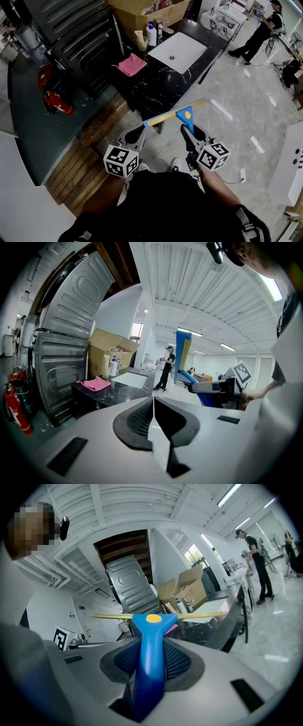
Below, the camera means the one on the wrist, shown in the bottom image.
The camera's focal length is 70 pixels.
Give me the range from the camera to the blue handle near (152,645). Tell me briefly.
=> Somewhere near 9.5cm.
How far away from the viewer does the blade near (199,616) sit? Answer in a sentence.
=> It's about 13.6cm away.
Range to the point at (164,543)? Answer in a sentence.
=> That's 126.2cm.
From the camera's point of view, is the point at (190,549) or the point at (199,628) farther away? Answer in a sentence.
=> The point at (190,549) sits farther back.
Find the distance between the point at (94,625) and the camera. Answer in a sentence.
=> It's about 201.8cm away.
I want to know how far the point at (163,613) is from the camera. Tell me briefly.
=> 99.4cm from the camera.
